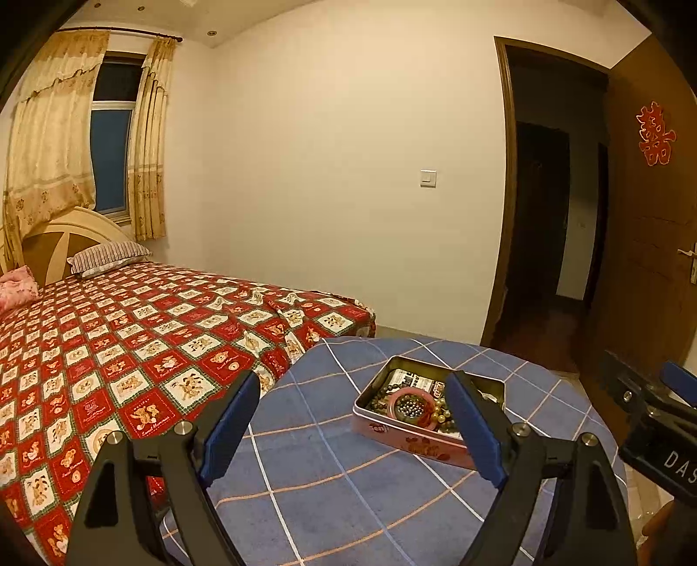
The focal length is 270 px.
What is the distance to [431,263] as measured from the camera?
4.847 feet

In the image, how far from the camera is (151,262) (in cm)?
141.9

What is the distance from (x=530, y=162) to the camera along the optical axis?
216.0 centimetres

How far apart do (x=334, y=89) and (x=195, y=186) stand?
146.0 centimetres

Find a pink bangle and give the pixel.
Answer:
[392, 399]

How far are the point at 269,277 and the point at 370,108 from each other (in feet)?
4.531

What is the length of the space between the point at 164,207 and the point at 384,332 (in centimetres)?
203.9

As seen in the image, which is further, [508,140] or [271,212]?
[271,212]

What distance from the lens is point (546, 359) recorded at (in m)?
1.527

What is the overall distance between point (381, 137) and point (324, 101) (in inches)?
19.12

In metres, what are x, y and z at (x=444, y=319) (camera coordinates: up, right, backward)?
(-0.118, 0.565, -1.555)

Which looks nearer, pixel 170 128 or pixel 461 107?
pixel 461 107

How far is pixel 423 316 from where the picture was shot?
5.248 feet

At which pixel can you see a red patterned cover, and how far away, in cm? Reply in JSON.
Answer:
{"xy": [131, 348], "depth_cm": 45.7}

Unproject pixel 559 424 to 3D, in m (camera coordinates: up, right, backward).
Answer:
(-0.196, 0.328, -0.294)

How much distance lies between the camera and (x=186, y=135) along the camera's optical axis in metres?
1.639

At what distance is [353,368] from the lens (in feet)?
1.522

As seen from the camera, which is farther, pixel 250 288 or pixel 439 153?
pixel 439 153

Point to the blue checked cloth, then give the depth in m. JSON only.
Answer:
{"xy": [314, 475], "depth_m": 0.260}

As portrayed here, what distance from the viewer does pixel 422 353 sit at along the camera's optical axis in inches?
20.21

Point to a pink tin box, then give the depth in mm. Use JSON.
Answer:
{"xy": [414, 442], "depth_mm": 289}
